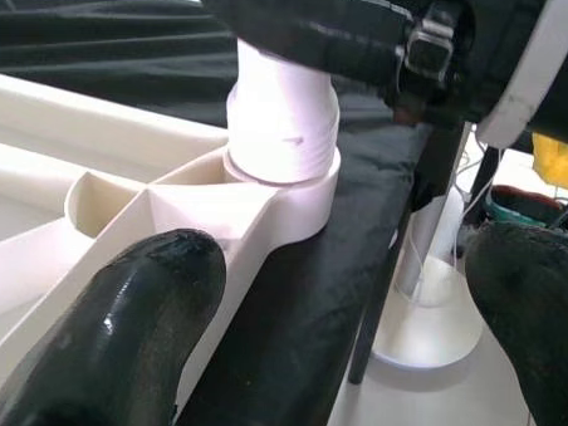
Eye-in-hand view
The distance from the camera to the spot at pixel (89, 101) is 28.9 cm.
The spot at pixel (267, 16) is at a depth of 14.6 cm.
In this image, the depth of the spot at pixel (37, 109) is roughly 29.7 cm.
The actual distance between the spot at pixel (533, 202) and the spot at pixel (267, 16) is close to 107.1 cm.
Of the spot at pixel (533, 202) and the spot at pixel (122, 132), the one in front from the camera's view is the spot at pixel (122, 132).
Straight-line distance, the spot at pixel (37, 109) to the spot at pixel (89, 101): 3.4 cm.
